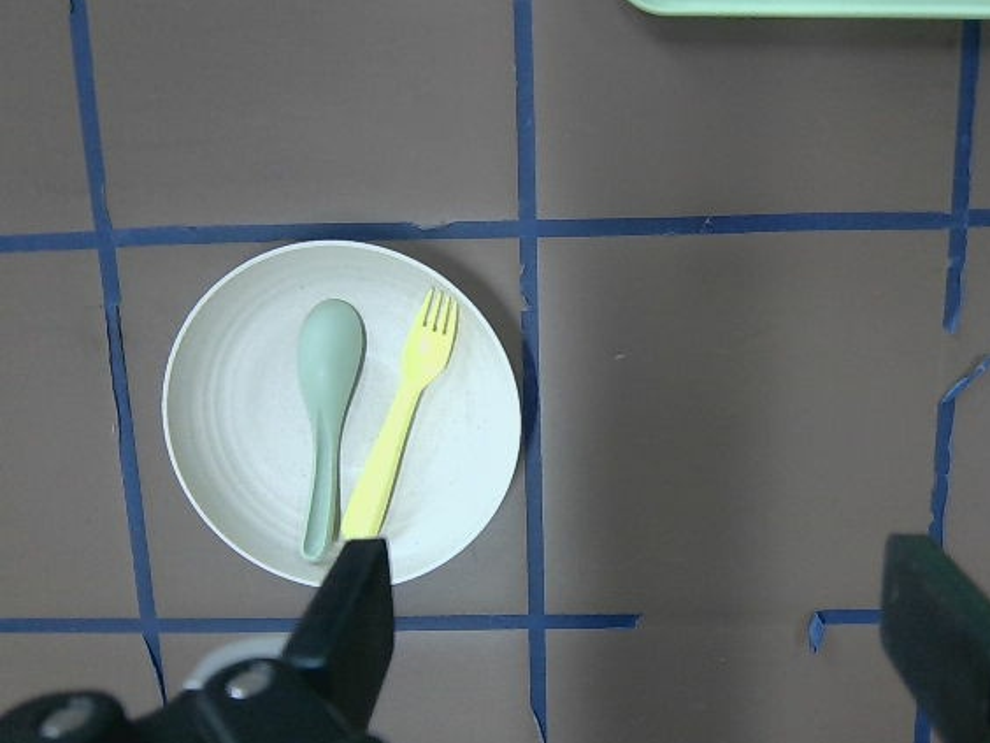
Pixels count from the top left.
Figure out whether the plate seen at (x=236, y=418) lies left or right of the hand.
left

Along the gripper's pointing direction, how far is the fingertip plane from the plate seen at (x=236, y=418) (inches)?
11.9 in

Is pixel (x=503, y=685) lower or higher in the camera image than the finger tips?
lower

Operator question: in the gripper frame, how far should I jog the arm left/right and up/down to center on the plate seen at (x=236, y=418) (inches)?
8.4 in left / 2.4 in down

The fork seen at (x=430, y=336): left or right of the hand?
left

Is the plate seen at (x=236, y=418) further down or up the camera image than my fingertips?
up

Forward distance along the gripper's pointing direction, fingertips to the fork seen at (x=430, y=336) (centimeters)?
30.2 cm

